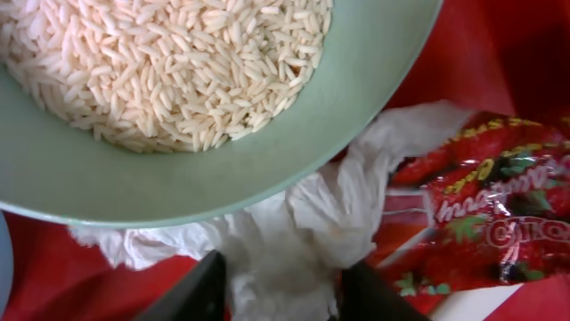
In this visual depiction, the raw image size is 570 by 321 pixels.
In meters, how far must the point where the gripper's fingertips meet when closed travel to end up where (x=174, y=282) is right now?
0.04

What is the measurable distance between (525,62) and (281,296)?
11.4cm

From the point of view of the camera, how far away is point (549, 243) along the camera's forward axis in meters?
0.08

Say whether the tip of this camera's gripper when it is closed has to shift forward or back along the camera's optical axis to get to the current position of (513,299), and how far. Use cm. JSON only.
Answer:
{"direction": "forward", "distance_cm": 2.9}

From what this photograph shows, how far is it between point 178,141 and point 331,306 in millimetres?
65

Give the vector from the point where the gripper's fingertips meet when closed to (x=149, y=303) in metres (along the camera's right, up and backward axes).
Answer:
(-0.050, -0.020, -0.013)

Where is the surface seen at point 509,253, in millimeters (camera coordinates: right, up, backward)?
(65, -27, -83)

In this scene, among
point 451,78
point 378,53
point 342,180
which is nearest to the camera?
point 378,53

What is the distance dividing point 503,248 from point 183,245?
0.10 meters

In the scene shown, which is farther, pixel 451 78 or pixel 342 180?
pixel 451 78

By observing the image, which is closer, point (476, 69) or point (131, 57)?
point (131, 57)

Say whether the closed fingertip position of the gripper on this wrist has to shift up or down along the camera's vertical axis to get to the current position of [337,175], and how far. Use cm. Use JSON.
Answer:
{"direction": "up", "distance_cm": 3.0}

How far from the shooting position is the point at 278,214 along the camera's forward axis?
3.24 inches

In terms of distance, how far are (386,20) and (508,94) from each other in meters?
0.08

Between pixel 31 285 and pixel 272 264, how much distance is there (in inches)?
3.62

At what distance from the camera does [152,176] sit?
7.2cm

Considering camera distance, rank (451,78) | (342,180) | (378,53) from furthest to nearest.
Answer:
(451,78) → (342,180) → (378,53)

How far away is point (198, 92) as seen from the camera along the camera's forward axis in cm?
8.6

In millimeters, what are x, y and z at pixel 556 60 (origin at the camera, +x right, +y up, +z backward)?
(90, 34, -95)

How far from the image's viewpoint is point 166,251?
98mm

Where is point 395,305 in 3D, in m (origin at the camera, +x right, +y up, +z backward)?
(0.023, -0.030, -0.060)

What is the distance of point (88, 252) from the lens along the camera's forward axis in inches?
4.04

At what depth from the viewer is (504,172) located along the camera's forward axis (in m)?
0.08

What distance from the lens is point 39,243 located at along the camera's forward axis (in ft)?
0.33

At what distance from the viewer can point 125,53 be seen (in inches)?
3.03
